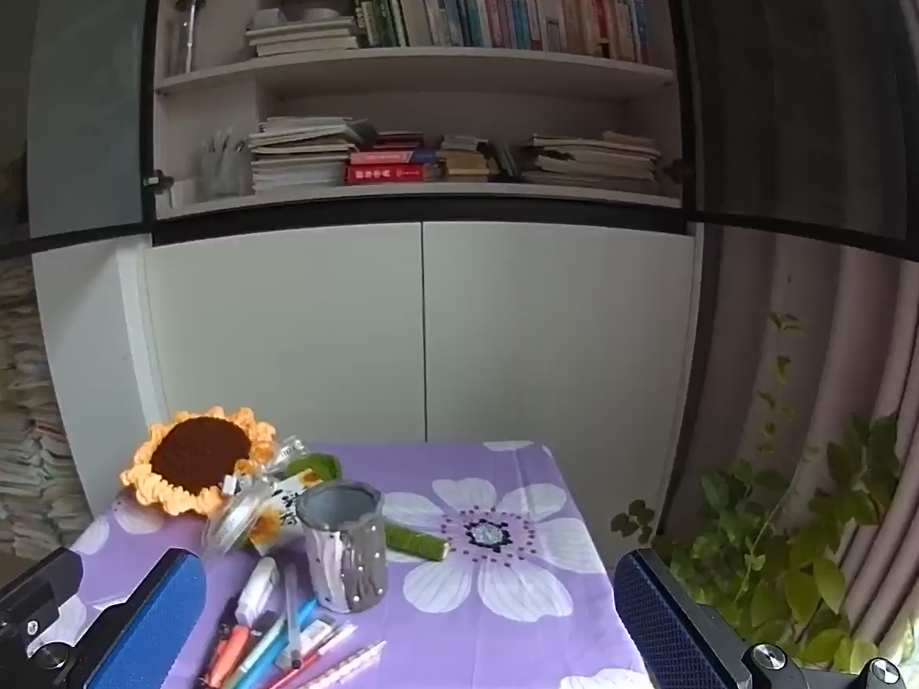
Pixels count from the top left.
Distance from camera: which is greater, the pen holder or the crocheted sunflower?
the crocheted sunflower
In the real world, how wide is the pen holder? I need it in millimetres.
approximately 64 millimetres
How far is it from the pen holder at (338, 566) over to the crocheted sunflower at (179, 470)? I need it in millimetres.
approximately 263 millimetres
